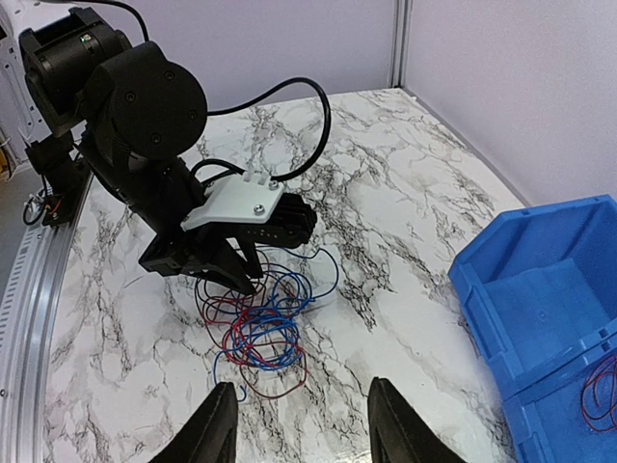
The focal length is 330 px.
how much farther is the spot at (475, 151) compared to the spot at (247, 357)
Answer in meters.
0.234 metres

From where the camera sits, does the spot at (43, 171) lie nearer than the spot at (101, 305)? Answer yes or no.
no

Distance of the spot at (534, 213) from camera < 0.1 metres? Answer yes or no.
no

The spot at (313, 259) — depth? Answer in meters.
0.398 metres

